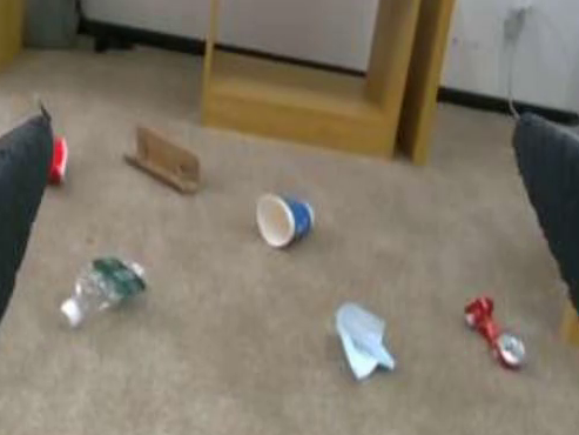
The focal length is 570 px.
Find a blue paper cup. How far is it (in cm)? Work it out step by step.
Pixel: (283, 215)
Edges: (257, 221), (314, 221)
Apparent size = 314 − 257 = 57 px
Physical size ≈ 12.2 cm
Depth = focal length × physical size ÷ apparent size = 570 × 12.2 ÷ 57 = 122.0 cm
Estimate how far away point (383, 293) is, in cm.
111.0
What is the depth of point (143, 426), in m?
0.765
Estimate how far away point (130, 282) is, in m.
0.945
